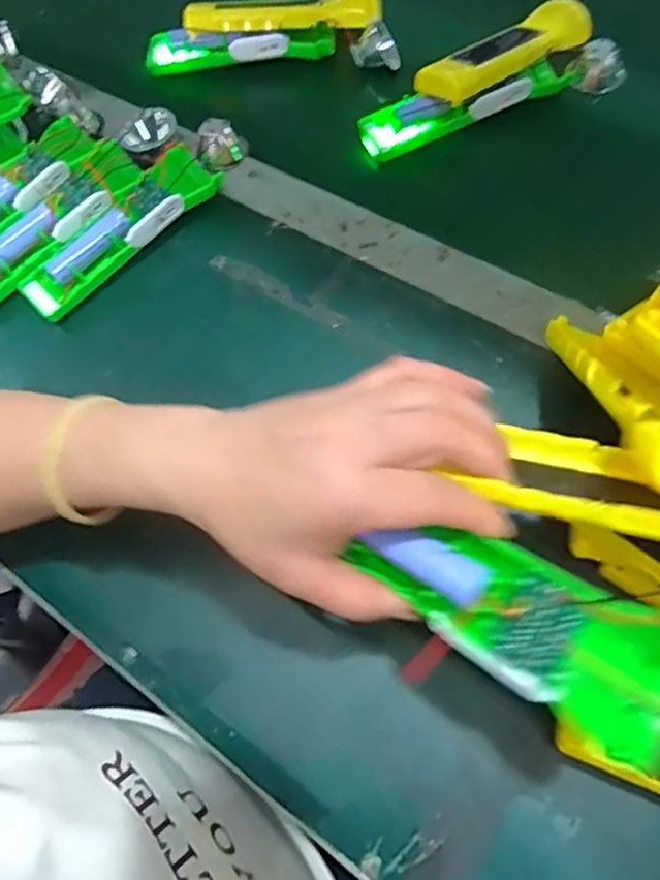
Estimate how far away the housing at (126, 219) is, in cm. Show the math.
Opposite edges: (30, 303), (235, 136)
Actual span ~ 19.9 cm
Span in pixels = sqrt((235 - 30)**2 + (303 - 136)**2) = 264 px
Focal length ~ 620 px
Distance from the camera = focal length * actual span / span in pixels = 620 * 19.9 / 264 = 46.7 cm
